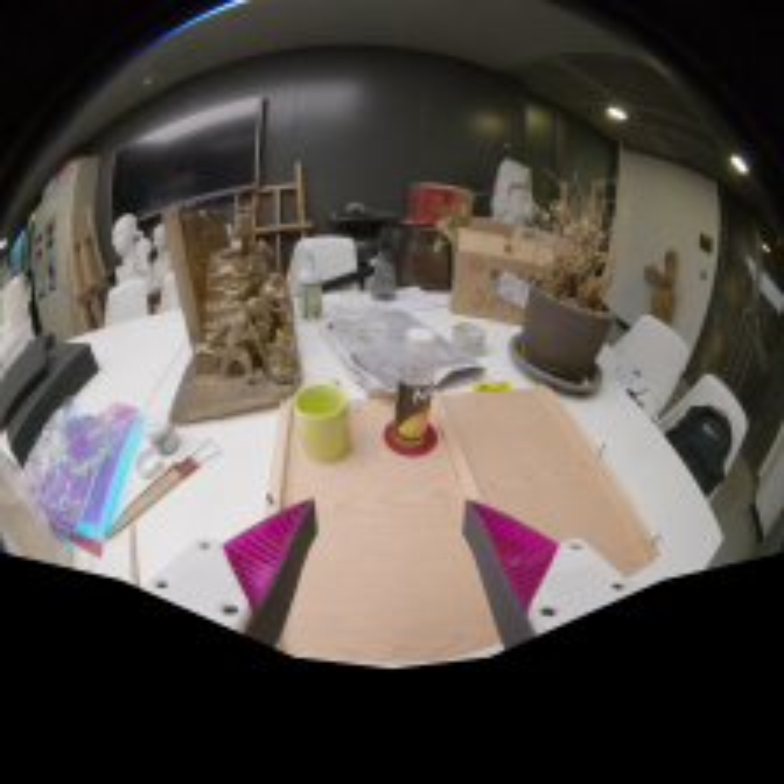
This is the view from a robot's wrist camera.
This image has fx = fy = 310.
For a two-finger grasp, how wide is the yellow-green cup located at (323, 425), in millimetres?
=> Approximately 74 millimetres.
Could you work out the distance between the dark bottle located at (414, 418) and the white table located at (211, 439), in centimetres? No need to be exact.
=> Approximately 36 centimetres.
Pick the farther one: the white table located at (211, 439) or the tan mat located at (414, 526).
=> The white table.
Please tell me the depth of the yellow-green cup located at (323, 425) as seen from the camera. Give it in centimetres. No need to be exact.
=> Approximately 40 centimetres.
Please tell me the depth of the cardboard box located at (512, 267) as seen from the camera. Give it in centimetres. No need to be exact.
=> Approximately 82 centimetres.
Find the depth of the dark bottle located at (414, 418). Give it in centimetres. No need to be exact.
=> Approximately 46 centimetres.
